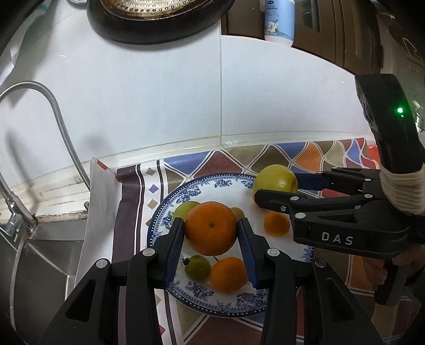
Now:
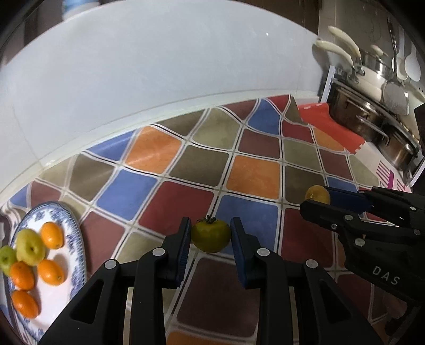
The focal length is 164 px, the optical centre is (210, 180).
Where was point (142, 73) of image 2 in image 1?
[311, 108]
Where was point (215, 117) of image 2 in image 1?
[337, 147]
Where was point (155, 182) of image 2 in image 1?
hidden
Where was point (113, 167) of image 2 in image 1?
[288, 162]
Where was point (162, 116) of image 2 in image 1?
[314, 138]
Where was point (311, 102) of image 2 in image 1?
[372, 143]
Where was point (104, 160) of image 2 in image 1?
[286, 155]
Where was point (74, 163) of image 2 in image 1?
[266, 150]
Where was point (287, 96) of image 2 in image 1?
[363, 139]
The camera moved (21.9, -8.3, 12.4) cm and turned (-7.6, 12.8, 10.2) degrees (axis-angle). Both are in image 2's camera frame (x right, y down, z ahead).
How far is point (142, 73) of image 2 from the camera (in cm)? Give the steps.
In image 1: (311, 108)
Lens distortion: too large to triangulate
Depth by eye: about 17.7 cm
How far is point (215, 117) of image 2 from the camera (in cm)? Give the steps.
In image 1: (337, 147)
Lens distortion: too large to triangulate
Depth by eye: about 24.5 cm
